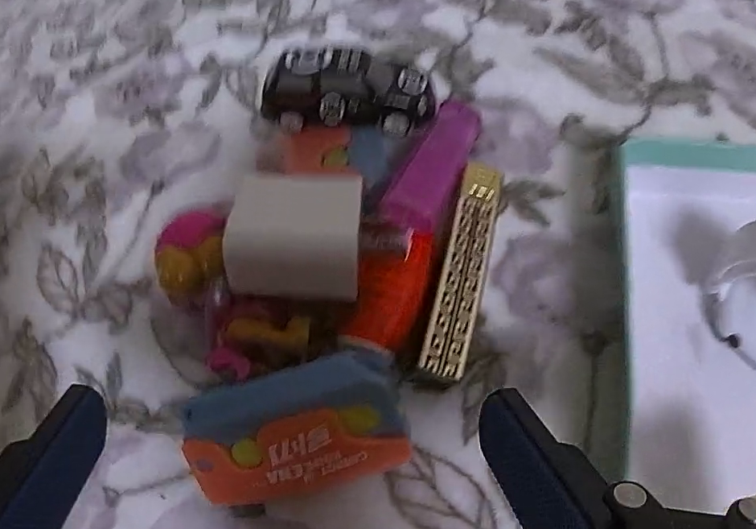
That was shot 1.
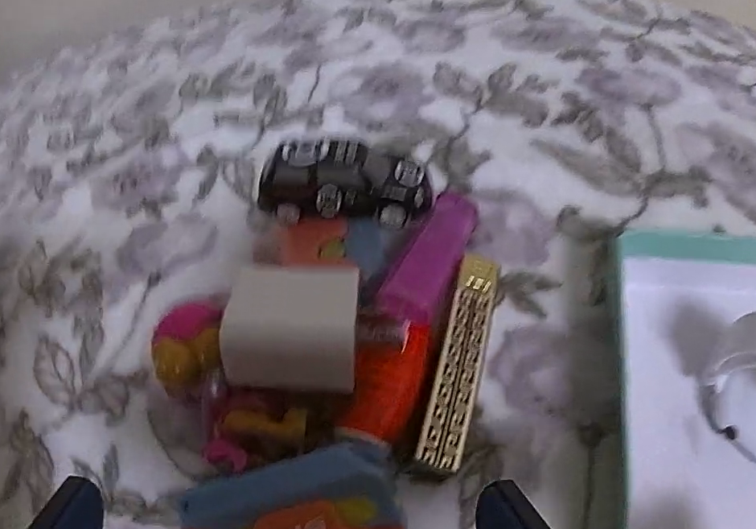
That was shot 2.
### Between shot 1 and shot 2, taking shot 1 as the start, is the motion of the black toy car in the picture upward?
No.

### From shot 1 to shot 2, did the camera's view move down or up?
Up.

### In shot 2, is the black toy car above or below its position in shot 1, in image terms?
Below.

